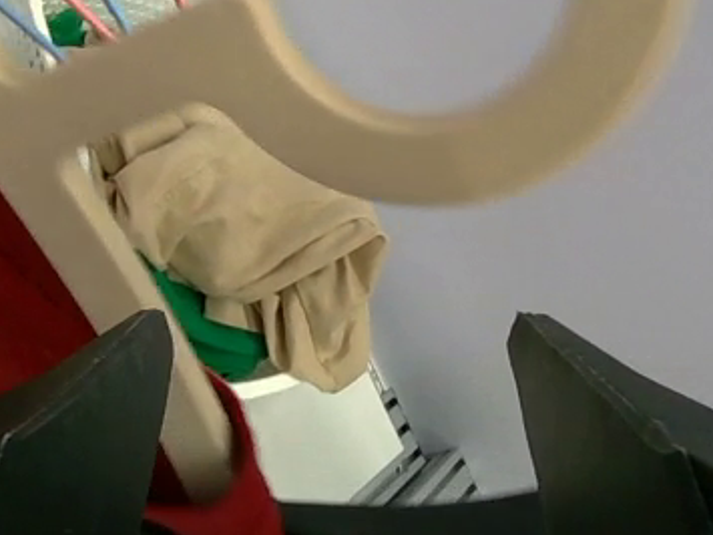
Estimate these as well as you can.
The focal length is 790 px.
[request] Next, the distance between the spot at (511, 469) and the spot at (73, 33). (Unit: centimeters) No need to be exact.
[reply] 60 centimetres
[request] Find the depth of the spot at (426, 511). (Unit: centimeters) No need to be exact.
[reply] 21 centimetres
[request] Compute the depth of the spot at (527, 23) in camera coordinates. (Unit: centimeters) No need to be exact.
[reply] 72 centimetres
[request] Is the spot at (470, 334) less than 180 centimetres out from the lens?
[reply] Yes
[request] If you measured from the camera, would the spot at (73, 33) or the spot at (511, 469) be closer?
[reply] The spot at (73, 33)
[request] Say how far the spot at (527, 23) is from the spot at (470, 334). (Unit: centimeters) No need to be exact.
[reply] 32 centimetres
